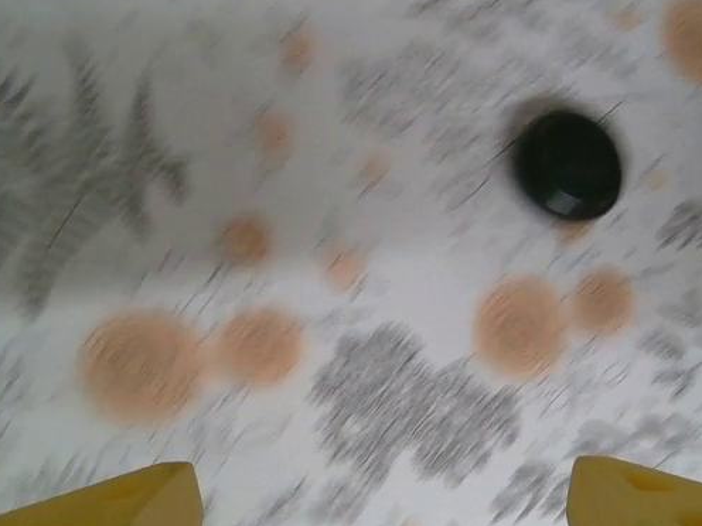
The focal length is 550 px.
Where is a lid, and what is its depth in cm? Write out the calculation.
Position in the image: (568, 163)
Opposite edges: (566, 110), (566, 218)
Span in pixels = 218 − 110 = 108 px
Physical span ≈ 4.4 cm
Distance from the camera = focal length × physical span / span in pixels = 550 × 4.4 / 108 = 22.4 cm
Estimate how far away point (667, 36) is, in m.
0.262
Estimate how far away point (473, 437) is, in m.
0.220
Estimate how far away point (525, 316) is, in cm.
23.1
